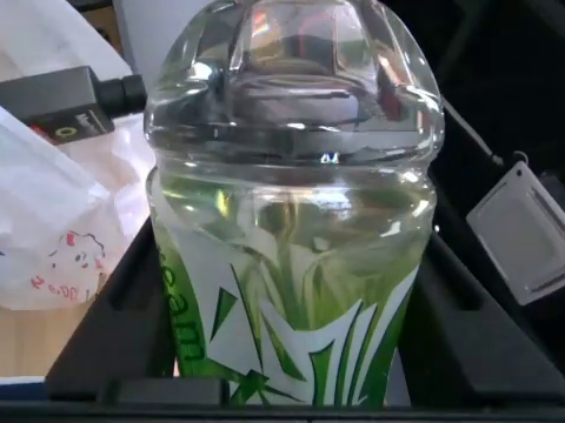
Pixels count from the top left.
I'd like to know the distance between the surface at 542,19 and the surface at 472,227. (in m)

1.31 metres

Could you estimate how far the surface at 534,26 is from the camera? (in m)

2.38 metres

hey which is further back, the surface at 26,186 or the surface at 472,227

The surface at 472,227

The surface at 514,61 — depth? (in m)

2.53 metres

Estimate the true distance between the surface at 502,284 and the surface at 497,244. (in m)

0.27 metres

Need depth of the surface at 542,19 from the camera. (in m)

2.34 metres

